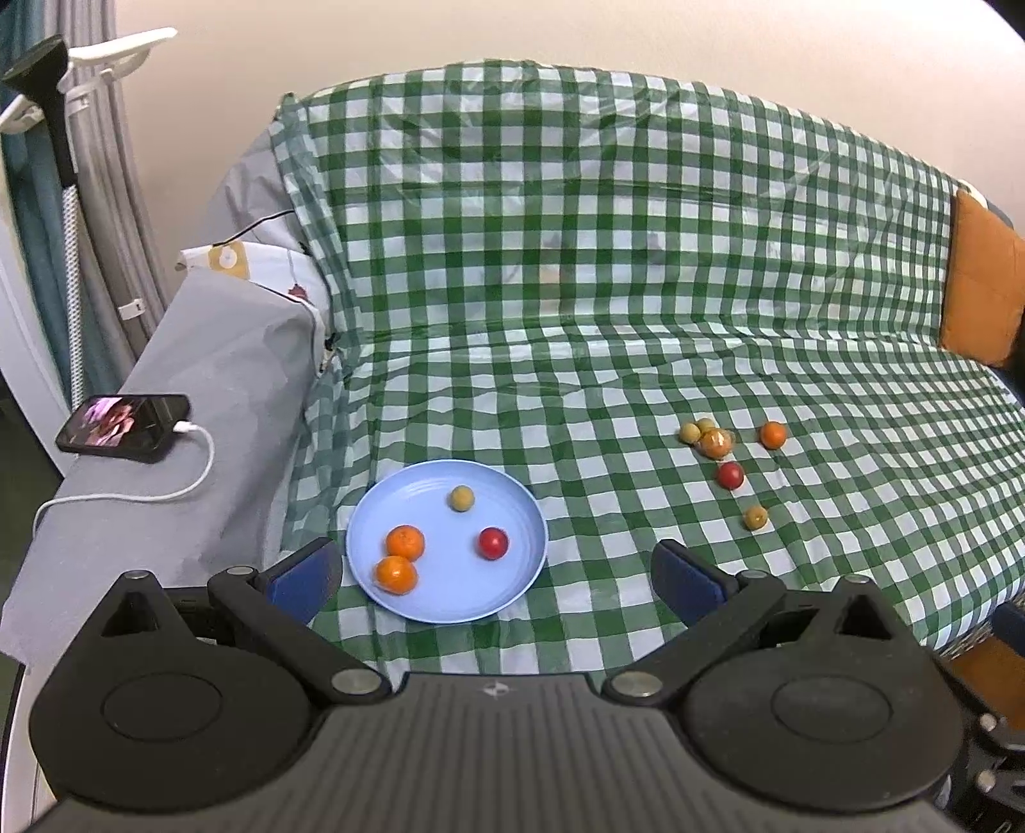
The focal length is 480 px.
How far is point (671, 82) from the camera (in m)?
0.587
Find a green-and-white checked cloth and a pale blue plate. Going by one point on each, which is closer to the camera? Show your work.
Green-and-white checked cloth: at (564, 264), depth: about 72.0 cm
Pale blue plate: at (460, 585), depth: about 42.6 cm
Depths: 42.6 < 72.0
Answer: pale blue plate
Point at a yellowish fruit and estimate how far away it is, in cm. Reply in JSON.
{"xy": [460, 498], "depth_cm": 48.7}
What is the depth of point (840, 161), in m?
0.627
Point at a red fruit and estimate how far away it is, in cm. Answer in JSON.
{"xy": [492, 542], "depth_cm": 44.1}
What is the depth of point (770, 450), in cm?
56.8
